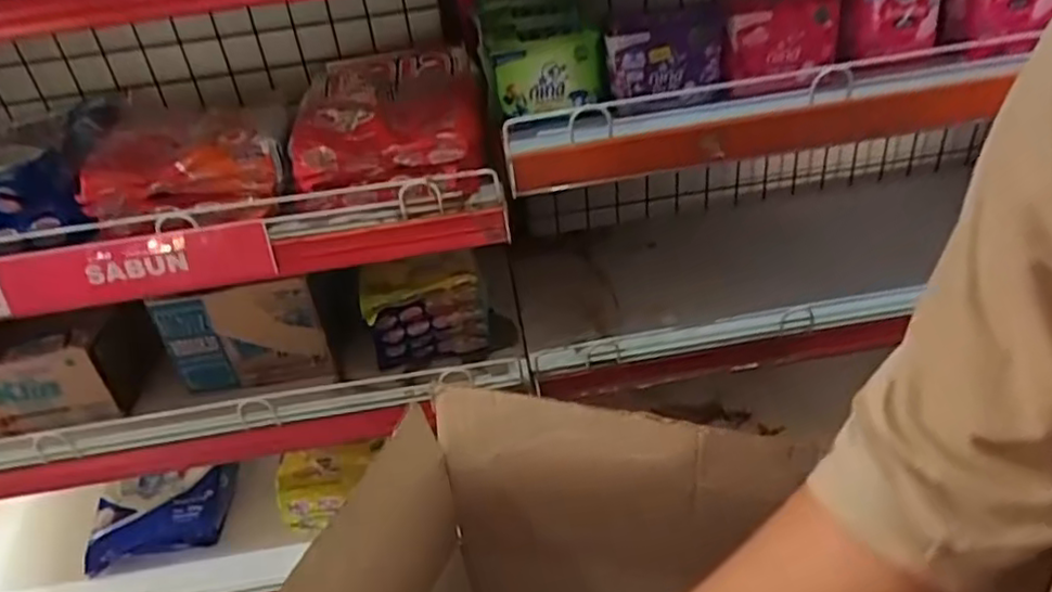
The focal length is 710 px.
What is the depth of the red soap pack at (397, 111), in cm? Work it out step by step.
Edge pixels: (289, 136), (483, 109)
Actual size ≈ 21.0 cm
Apparent size = sqrt((483 - 289)^2 + (136 - 109)^2) = 196 px
Distance from the camera = focal length * actual size / apparent size = 710 * 21.0 / 196 = 76.1 cm
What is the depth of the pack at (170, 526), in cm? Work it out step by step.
Edge pixels: (84, 573), (237, 464)
Actual size ≈ 26.3 cm
Apparent size = sqrt((237 - 84)^2 + (573 - 464)^2) = 188 px
Distance from the camera = focal length * actual size / apparent size = 710 * 26.3 / 188 = 99.3 cm
